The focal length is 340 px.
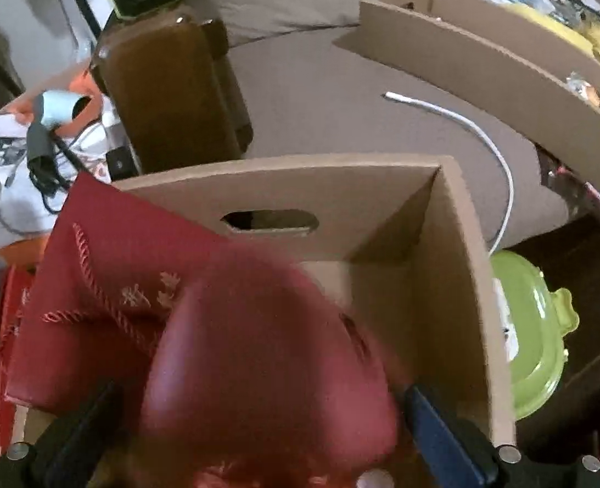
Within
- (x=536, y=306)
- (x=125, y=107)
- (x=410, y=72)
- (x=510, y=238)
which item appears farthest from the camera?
(x=410, y=72)

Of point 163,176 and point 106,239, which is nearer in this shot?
point 106,239

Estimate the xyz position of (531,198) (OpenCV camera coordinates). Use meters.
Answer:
(0.260, -0.058, 0.313)

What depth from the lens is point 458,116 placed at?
13.09 inches

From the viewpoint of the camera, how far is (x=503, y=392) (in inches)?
4.26

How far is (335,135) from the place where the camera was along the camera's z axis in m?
0.332

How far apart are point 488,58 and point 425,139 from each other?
133mm

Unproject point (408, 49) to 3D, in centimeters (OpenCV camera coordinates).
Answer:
(14.0, -24.5, 35.9)

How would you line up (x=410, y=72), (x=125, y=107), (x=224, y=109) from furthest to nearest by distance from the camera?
(x=410, y=72)
(x=224, y=109)
(x=125, y=107)

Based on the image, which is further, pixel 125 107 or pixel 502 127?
pixel 502 127

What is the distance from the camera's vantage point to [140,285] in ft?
0.553

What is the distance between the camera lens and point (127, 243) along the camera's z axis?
174mm

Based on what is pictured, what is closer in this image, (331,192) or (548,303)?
(331,192)

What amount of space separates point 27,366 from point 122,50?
0.187 m

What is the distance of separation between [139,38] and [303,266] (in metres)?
0.208

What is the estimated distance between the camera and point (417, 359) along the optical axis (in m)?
0.218

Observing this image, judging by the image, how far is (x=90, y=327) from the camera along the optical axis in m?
0.138

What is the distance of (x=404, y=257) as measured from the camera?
0.251 metres

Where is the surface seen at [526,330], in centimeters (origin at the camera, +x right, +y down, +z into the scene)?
(24.5, 8.2, 29.5)

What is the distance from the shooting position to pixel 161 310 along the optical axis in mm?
169

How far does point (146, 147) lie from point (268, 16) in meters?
0.384

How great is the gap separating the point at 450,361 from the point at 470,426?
0.280 feet

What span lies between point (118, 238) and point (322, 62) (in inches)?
14.64
